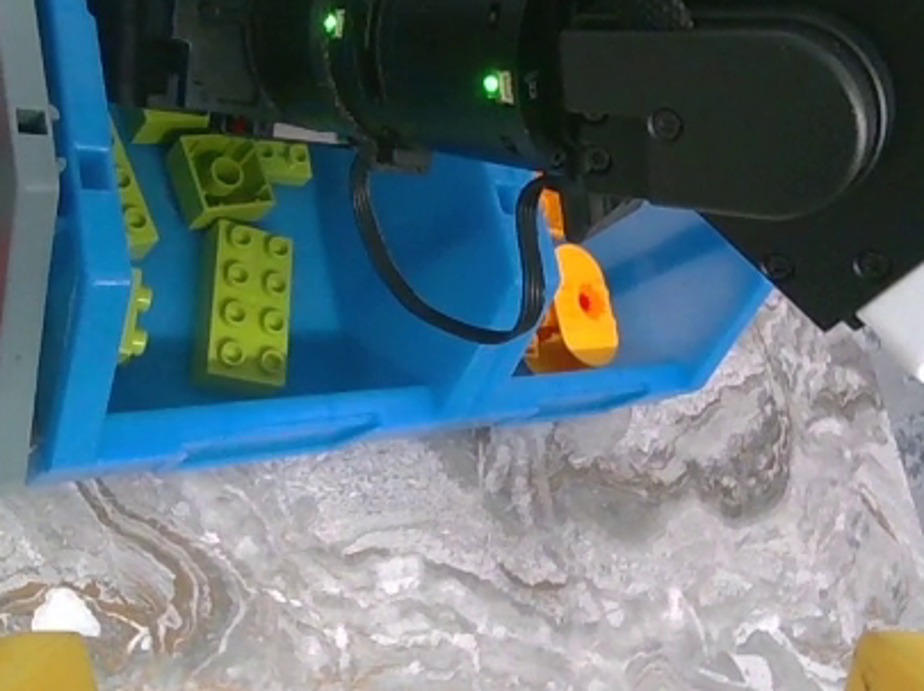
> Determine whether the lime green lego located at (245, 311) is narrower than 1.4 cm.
No
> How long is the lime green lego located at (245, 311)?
6.2 cm
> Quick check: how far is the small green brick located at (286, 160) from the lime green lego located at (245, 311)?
8.5 cm
